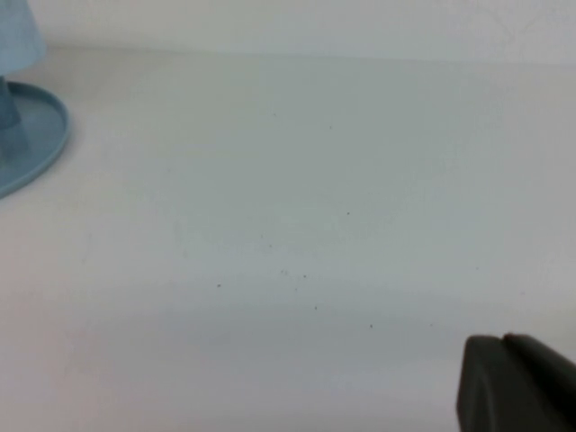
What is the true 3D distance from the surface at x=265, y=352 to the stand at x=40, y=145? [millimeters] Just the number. 241
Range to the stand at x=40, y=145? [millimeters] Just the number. 402
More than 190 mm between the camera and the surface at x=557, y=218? Yes
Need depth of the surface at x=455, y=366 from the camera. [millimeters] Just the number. 281
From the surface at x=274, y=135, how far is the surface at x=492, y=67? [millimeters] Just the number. 229
